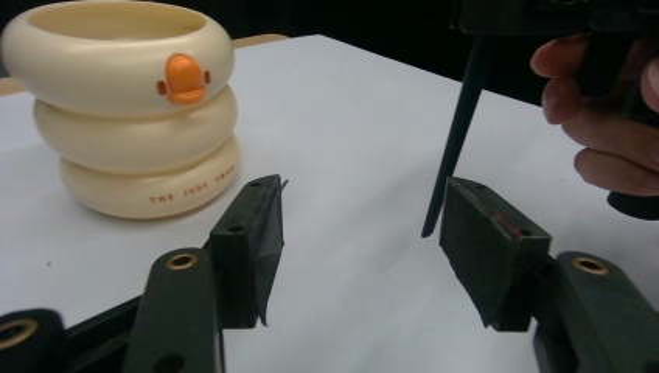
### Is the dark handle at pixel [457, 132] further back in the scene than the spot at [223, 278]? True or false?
true

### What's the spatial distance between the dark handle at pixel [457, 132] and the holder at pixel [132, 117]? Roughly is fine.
14 cm

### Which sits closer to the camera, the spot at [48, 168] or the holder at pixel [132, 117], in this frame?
the holder at pixel [132, 117]

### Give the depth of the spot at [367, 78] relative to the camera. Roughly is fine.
43 cm

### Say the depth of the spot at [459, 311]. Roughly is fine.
17 cm

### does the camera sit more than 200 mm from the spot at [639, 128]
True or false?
false

